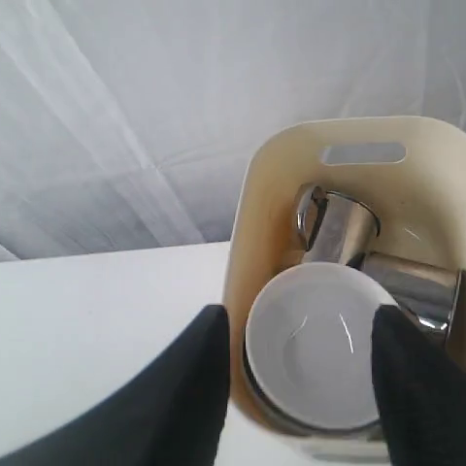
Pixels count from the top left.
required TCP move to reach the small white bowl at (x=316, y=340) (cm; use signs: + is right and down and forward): [+1, +12, +17]
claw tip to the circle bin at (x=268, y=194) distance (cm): 27
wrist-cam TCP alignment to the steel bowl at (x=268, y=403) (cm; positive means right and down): [-2, +14]
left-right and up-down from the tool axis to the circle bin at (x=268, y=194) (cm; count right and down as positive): [-2, +5]
